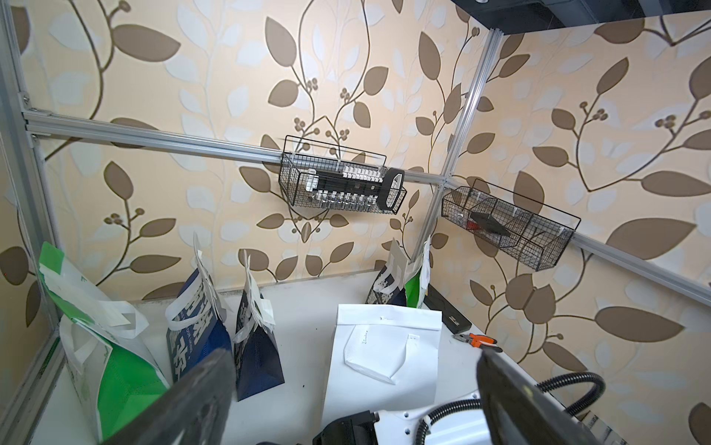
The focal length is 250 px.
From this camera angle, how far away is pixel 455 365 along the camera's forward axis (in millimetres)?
726

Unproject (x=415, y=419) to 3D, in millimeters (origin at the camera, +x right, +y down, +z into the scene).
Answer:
(76, 232, 312)

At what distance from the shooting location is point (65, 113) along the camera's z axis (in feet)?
1.60

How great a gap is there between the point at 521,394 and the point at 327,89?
770mm

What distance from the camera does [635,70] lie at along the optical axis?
2.067ft

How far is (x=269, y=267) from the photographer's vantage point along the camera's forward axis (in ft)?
2.78

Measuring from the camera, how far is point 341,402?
1.576 ft

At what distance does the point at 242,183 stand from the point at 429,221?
2.663 feet

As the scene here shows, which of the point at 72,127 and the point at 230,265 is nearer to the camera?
the point at 72,127

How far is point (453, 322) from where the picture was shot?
2.828ft

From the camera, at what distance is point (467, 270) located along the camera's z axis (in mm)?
1027

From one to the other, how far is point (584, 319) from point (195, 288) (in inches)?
40.51

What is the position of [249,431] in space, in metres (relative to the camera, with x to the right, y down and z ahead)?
(-0.199, 0.372, 0.471)

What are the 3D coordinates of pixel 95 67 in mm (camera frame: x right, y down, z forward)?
(-511, -285, 489)

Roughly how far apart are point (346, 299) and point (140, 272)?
1.944 ft

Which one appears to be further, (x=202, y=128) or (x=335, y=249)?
(x=335, y=249)

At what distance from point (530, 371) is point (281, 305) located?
0.85 m

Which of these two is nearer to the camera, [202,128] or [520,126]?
[202,128]

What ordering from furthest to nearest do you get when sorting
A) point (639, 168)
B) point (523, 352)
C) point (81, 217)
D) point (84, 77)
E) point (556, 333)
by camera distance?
point (523, 352) → point (556, 333) → point (639, 168) → point (81, 217) → point (84, 77)

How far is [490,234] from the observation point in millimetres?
855

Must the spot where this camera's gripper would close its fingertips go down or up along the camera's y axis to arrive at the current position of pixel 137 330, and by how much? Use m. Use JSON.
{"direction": "down", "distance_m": 0.128}

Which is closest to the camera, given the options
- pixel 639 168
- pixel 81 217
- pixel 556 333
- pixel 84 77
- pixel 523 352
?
pixel 84 77

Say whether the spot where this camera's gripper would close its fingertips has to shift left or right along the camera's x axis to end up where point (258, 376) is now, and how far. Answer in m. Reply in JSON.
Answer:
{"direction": "left", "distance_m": 0.198}

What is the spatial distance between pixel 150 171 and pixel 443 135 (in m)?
0.98

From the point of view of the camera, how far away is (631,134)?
63.3cm

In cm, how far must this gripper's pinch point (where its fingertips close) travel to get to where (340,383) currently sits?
45.6

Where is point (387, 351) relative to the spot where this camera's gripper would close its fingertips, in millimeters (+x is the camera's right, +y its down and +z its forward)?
(68, 198, 412)
